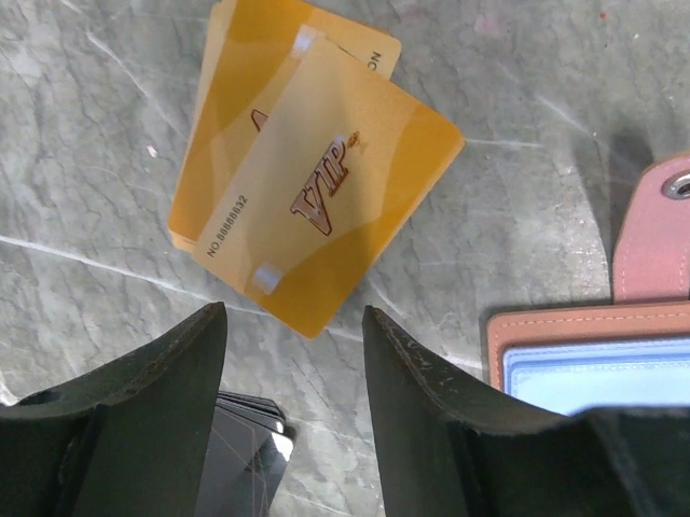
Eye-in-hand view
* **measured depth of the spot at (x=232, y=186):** 157 mm
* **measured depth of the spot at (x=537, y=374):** 159 mm
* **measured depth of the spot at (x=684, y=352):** 152 mm
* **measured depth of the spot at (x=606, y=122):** 148 mm
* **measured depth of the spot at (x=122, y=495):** 68 mm
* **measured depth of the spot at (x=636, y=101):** 146 mm
